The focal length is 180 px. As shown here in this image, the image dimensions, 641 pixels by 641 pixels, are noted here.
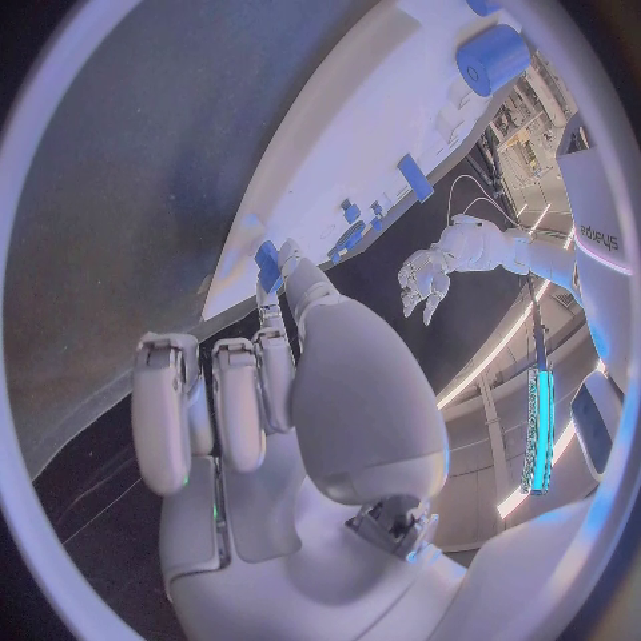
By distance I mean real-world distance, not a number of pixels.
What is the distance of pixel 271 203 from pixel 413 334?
1.299 m

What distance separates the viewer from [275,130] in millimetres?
64

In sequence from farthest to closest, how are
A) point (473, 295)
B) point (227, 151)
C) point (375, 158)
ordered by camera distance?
point (473, 295)
point (375, 158)
point (227, 151)

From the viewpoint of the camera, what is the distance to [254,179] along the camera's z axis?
0.263 feet

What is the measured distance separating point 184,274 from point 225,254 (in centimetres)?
2.9

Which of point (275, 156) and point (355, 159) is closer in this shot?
point (275, 156)

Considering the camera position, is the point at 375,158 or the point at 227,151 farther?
the point at 375,158

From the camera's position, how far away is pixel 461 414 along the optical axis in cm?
203.9

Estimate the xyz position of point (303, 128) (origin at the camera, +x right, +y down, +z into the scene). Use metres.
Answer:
(-0.005, -0.066, 0.061)

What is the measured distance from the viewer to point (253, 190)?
0.273 feet

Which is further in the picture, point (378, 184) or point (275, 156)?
point (378, 184)

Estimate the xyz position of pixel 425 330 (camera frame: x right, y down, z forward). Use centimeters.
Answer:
(78.7, 6.2, 114.4)

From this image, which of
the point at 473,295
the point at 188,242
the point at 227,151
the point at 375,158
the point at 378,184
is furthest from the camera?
the point at 473,295

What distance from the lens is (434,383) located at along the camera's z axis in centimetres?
122.6

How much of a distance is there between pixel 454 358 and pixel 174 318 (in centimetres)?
161.9

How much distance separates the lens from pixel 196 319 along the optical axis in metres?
0.161

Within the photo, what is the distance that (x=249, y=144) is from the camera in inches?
2.44

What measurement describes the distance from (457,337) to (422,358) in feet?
1.035

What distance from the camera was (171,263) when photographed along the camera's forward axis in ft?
0.265

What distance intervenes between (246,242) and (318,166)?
64 mm

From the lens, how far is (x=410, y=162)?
127 mm

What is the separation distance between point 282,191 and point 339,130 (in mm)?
36

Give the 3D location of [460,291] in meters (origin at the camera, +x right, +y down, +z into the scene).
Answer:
(1.042, -0.160, 1.043)
